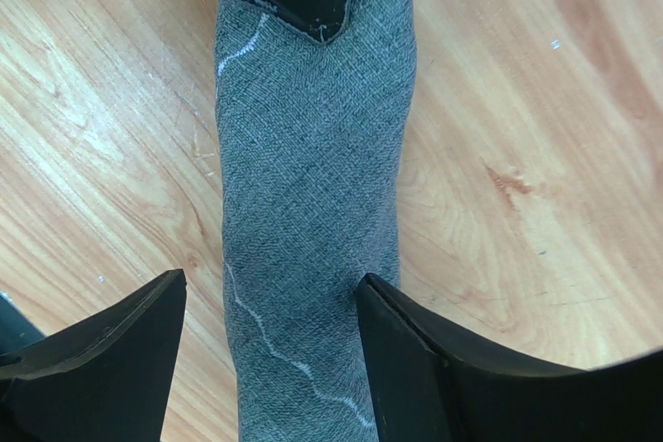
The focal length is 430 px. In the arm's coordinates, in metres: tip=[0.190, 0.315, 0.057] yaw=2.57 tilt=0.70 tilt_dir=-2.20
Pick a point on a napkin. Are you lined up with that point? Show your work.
Napkin: at (310, 195)
Going straight down, the gripper lands at: (268, 283)
Gap right in the image ~ 0.014 m
Gap up in the image ~ 0.030 m
Image right, in the arm's axes = (cos(yaw), sin(yaw)) = (cos(2.57), sin(2.57)) = (-0.841, 0.541)
Image up, in the arm's axes = (-sin(yaw), cos(yaw)) = (-0.541, -0.841)
Move = gap right * image right + gap up * image up = 0.014 * (-0.841, 0.541) + 0.030 * (-0.541, -0.841) = (-0.028, -0.018) m
New position = tip + move = (0.190, 0.315) + (-0.028, -0.018) = (0.162, 0.297) m
Length of the move = sqrt((-0.028)**2 + (-0.018)**2) = 0.033 m
Lined up (within 0.02 m)? 0.033 >= 0.02, so no
